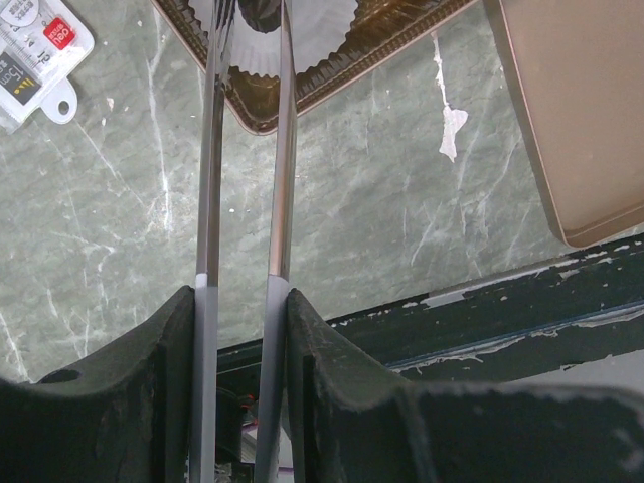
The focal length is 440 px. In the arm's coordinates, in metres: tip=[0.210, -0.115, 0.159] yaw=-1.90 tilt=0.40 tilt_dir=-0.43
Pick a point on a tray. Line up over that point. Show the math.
Tray: at (391, 22)
Going straight down, the gripper lands at: (243, 162)
Gap right in the picture ≈ 0.074 m
Gap up in the picture ≈ 0.083 m
Picture right, in the arm's axes = (cos(yaw), sin(yaw)) = (cos(-1.90), sin(-1.90)) = (-0.323, -0.946)
Picture up, in the arm's axes = (-sin(yaw), cos(yaw)) = (0.946, -0.323)
Move = gap right * picture right + gap up * picture up = 0.074 * (-0.323, -0.946) + 0.083 * (0.946, -0.323) = (0.055, -0.097) m
Goal = tip + move = (0.210, -0.115) + (0.055, -0.097) = (0.265, -0.212) m
Length of the move = sqrt(0.055^2 + (-0.097)^2) = 0.112 m
Lined up before moving (within 0.02 m)? 0.112 >= 0.02, so no
